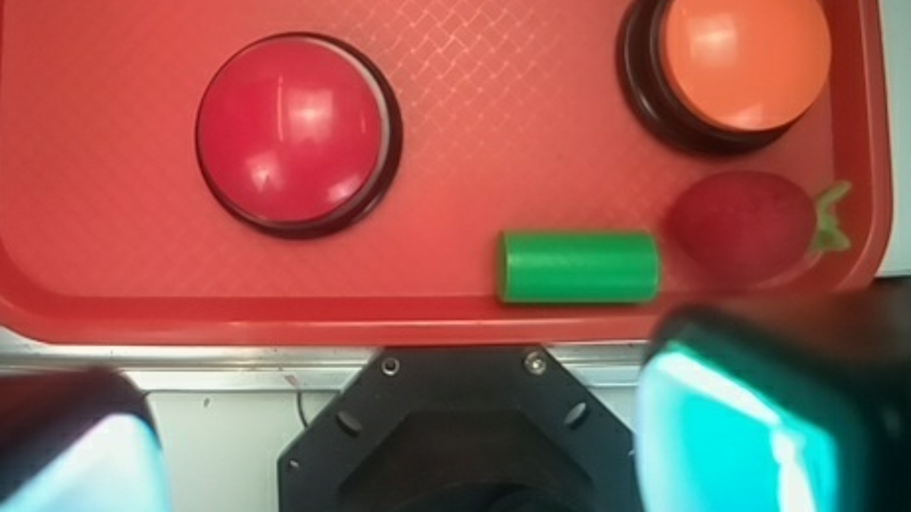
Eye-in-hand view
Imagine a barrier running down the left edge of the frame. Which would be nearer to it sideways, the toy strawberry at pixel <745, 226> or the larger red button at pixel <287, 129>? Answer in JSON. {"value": "the larger red button"}
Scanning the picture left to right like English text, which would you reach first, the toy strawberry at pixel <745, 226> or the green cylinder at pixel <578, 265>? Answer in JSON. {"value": "the green cylinder"}
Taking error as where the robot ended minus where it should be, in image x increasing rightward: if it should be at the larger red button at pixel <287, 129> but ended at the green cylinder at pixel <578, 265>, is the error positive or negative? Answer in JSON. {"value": "positive"}
